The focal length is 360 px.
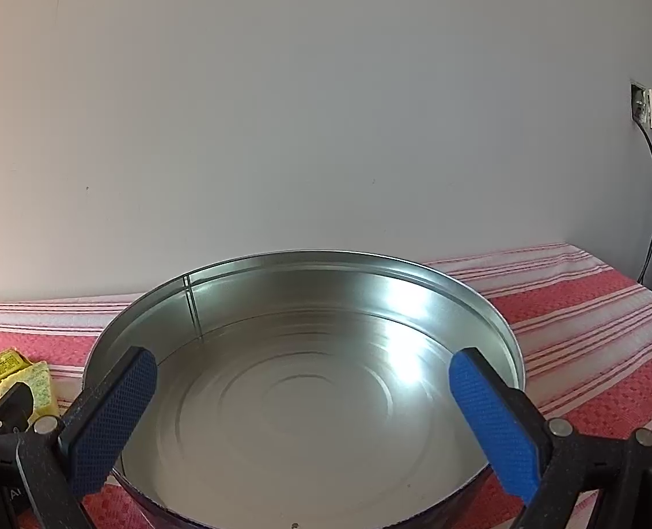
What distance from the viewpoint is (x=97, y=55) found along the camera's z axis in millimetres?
275

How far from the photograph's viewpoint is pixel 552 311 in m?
0.33

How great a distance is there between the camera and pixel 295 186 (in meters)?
0.38

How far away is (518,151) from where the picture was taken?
41.2cm

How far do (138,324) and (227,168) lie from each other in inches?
7.65

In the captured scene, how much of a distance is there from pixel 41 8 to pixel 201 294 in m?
0.40

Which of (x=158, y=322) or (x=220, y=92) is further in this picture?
(x=220, y=92)

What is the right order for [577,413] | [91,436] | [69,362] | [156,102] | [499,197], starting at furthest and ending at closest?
[499,197]
[156,102]
[69,362]
[577,413]
[91,436]

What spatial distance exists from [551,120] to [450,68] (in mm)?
187

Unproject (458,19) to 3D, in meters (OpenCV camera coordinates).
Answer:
(0.165, -0.286, 0.326)

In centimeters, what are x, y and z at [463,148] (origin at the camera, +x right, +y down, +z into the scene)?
(17.0, -13.9, 39.5)

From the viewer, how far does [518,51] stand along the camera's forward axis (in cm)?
35.4

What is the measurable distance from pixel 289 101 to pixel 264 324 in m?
0.23

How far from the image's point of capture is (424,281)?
274 millimetres

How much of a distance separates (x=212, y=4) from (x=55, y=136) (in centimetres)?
23.2

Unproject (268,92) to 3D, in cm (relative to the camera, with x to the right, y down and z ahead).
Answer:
(-5.7, -17.6, 33.2)

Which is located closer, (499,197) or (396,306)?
(396,306)

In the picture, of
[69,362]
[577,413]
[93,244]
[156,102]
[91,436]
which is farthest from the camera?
[93,244]

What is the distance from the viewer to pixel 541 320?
319 millimetres

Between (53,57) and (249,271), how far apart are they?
34.0 cm

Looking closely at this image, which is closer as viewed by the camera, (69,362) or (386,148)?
(69,362)

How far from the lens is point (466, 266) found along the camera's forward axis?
0.44 metres

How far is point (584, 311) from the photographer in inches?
12.70
